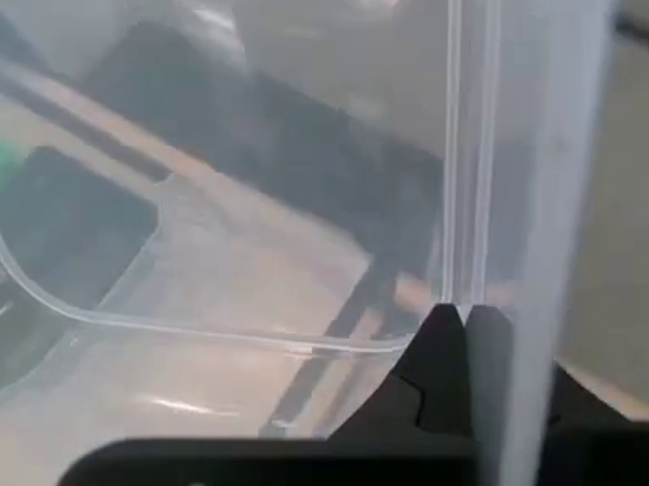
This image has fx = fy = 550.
1. Estimate the distance from the camera to pixel (237,483). Measure in centimeters. A rough figure will do. Digits only.
4
2. Depth of pixel (455,392) from the viewer, in centimeters? A rough figure will do. Digits only.
7
3. From this vantage point, how far off is pixel (628,81), in centimeters? A rough figure will do. Digits only.
150
4. How far is pixel (74,180) from me, looking through this camera, in centimeters? A rough figure will do. Digits only.
40
5. Roughly how much farther back than pixel (361,454) is pixel (88,149), in centimeters? A rough figure will do. Digits only.
36
6. Give me the direct distance from pixel (88,149) to pixel (210,170). Measure in centimeters. A rough figure will do. Digits only.
9
